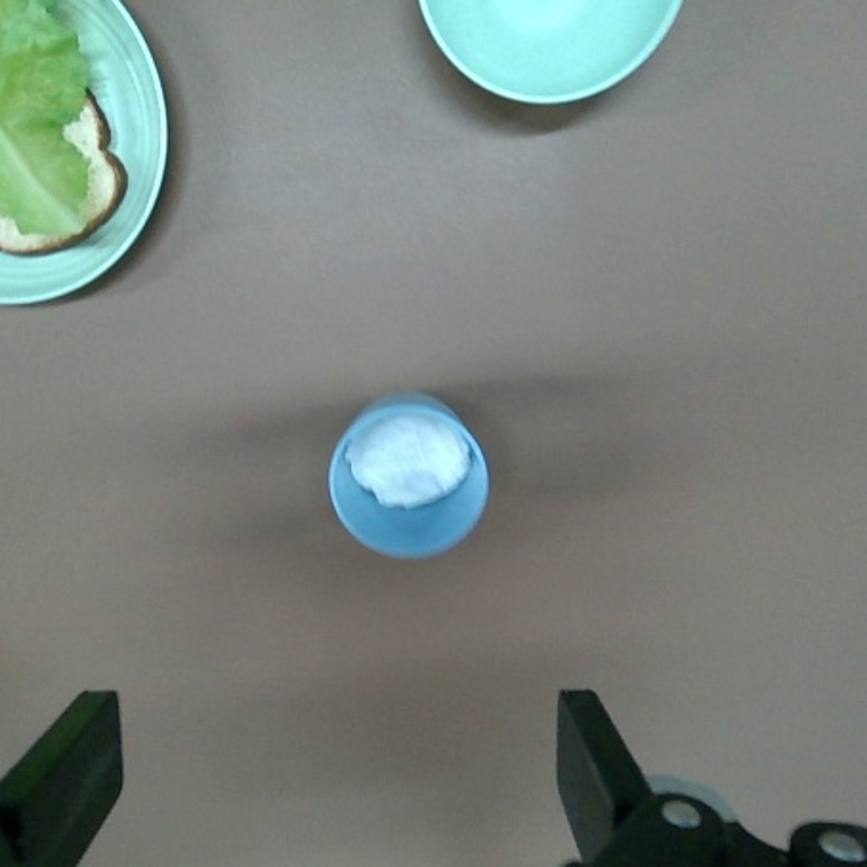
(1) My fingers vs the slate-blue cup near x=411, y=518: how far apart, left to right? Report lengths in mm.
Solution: Right by 24 mm.
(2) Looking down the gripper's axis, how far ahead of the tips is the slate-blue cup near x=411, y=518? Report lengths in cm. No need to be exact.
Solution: 27 cm.
